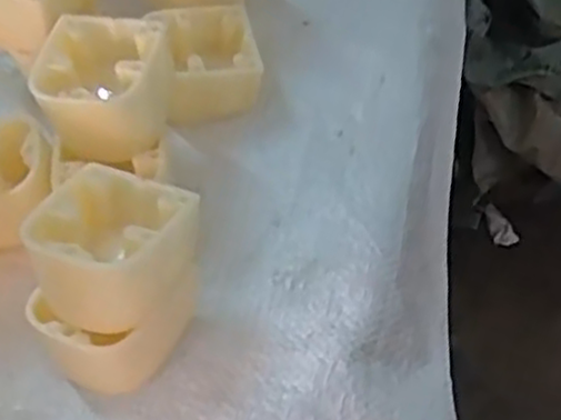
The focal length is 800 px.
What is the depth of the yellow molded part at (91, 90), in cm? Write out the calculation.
Edge pixels: (99, 15), (99, 163)
Real size: about 6.6 cm
Size in pixels = 163 - 15 = 148 px
Distance = focal length * real size / size in pixels = 800 * 6.6 / 148 = 35.7 cm
